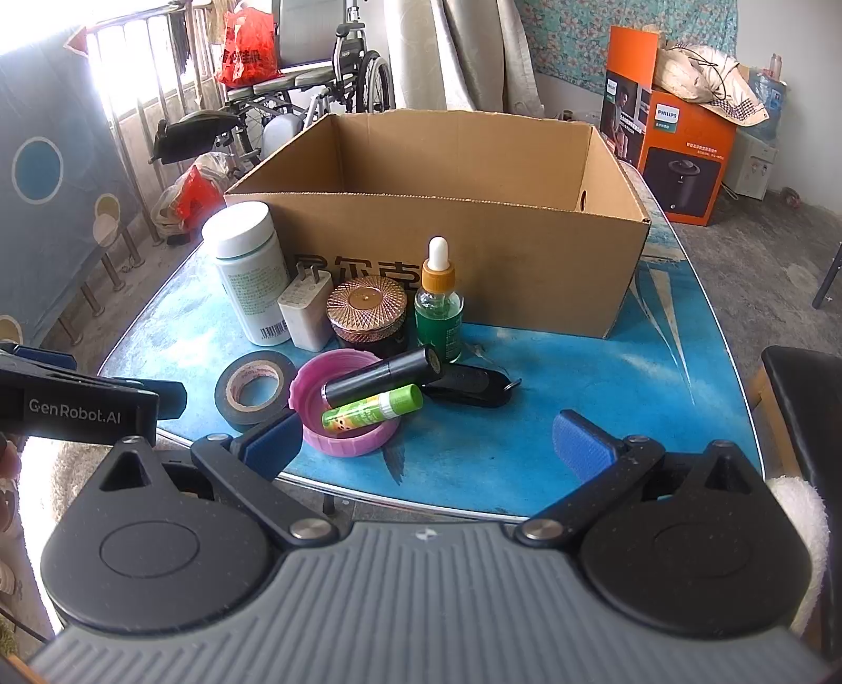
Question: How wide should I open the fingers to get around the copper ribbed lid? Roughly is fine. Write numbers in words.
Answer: two inches

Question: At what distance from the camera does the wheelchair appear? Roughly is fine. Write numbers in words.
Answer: fifty-seven inches

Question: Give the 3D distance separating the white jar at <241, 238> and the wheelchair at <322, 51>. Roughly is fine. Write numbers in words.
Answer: sixty-eight inches

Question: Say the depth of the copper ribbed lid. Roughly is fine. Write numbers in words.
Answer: eleven inches

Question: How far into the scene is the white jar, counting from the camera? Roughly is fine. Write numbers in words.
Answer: nine inches

